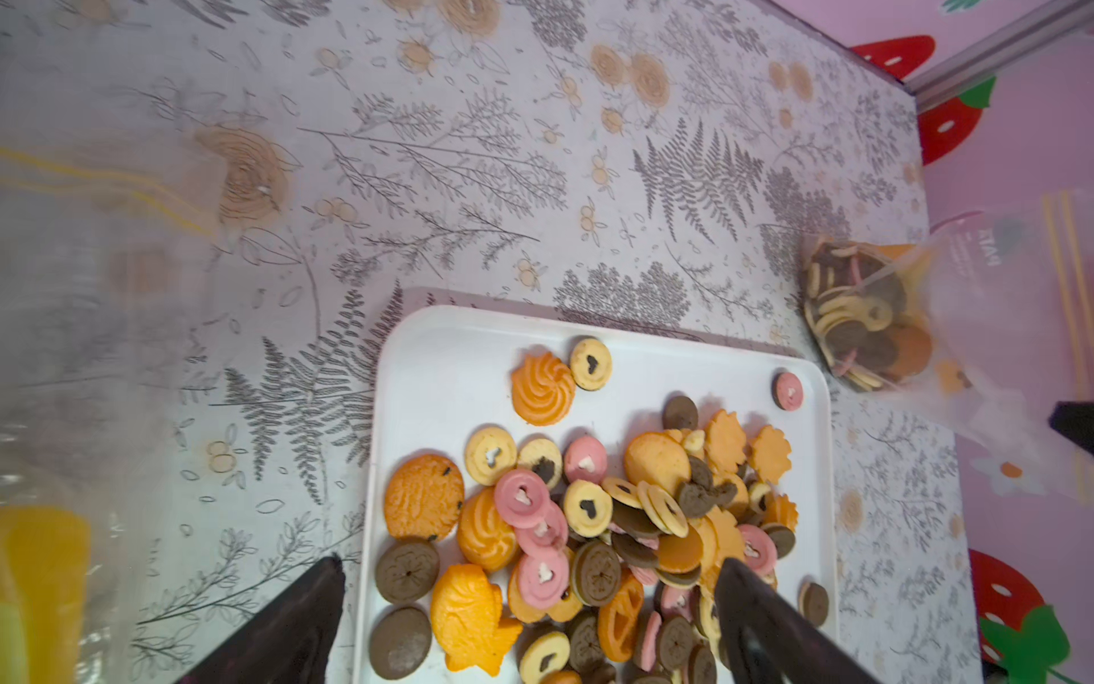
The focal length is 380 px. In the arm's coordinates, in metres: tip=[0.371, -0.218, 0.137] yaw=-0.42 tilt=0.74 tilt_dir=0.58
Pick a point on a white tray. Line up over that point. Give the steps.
White tray: pixel (453, 352)
Where the gripper would land: (436, 488)
Gap right in the picture ≈ 0.009 m
Gap up in the picture ≈ 0.066 m
Picture right, in the arm's axes = (cos(yaw), sin(yaw)) = (cos(-0.42), sin(-0.42)) = (0.913, -0.408)
Picture up, in the arm's axes = (-sin(yaw), cos(yaw)) = (0.408, 0.913)
Move = gap right × picture right + gap up × picture up = 0.009 × (0.913, -0.408) + 0.066 × (0.408, 0.913) = (0.035, 0.057) m
Goal = tip + move = (0.371, -0.218) + (0.035, 0.057) = (0.406, -0.161) m
Distance to move = √(0.035² + 0.057²) = 0.067 m
Lined up before the move (within 0.02 m)? 0.067 ≥ 0.02, so no
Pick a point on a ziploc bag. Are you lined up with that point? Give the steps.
Ziploc bag: pixel (951, 326)
Where the gripper would land: (436, 488)
Gap right in the picture ≈ 0.348 m
Gap up in the picture ≈ 0.093 m
Picture right, in the arm's axes = (cos(yaw), sin(yaw)) = (cos(-0.42), sin(-0.42)) = (0.913, -0.408)
Picture up, in the arm's axes = (-sin(yaw), cos(yaw)) = (0.408, 0.913)
Move = gap right × picture right + gap up × picture up = 0.348 × (0.913, -0.408) + 0.093 × (0.408, 0.913) = (0.356, -0.057) m
Goal = tip + move = (0.371, -0.218) + (0.356, -0.057) = (0.727, -0.275) m
Distance to move = √(0.356² + (-0.057)²) = 0.361 m
Lined up (within 0.02 m)? 0.361 ≥ 0.02, so no
